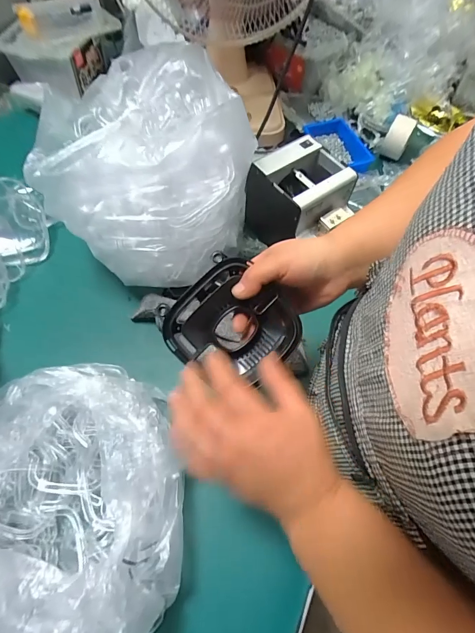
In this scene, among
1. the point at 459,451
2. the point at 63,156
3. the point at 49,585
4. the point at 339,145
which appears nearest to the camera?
the point at 459,451

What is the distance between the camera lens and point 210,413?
271 mm

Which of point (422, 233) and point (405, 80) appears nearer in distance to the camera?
point (422, 233)

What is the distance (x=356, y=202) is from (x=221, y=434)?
2.018 feet

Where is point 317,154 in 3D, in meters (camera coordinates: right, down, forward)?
(0.132, -0.269, 0.576)

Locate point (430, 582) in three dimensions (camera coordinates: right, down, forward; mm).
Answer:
(127, 175, 228)

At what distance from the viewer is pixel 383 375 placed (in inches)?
9.71

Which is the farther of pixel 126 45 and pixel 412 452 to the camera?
pixel 126 45

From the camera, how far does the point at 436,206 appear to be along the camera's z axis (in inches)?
9.09

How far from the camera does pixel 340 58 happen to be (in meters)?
0.797

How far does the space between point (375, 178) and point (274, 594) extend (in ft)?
2.482

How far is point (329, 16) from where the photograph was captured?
2.703 feet

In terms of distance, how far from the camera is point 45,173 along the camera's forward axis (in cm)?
42.4

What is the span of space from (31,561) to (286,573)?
30.1 centimetres

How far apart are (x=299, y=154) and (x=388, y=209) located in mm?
295

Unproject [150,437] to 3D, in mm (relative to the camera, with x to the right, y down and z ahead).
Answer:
(-106, 148, 423)

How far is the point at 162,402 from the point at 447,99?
3.076 feet

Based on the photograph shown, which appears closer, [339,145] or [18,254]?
[18,254]

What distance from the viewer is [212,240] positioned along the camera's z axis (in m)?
0.515

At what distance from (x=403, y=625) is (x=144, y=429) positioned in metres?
0.314

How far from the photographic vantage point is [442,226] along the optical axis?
0.221 meters

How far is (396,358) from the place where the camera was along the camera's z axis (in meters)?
0.234

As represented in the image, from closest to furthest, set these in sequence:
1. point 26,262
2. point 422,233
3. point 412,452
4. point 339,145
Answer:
point 412,452, point 422,233, point 26,262, point 339,145
